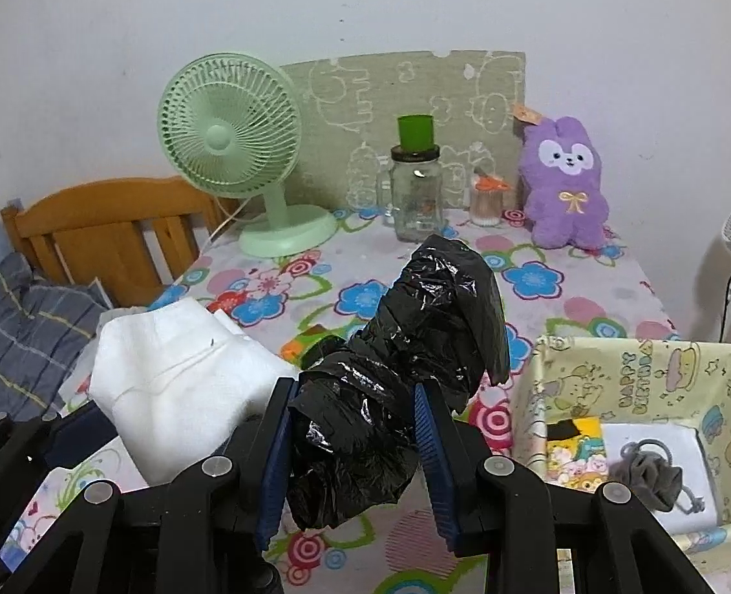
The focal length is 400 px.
viewer distance to point (190, 42) ... 59.4 cm
depth to point (691, 322) ... 71.2 cm
closest to lens, point (578, 228) or point (359, 577) ... point (359, 577)
deeper object, point (437, 590) vs point (85, 56) ... point (85, 56)
straight-line distance point (60, 505) to point (85, 56) ... 90.8 cm
depth at point (60, 505) ... 25.8 cm
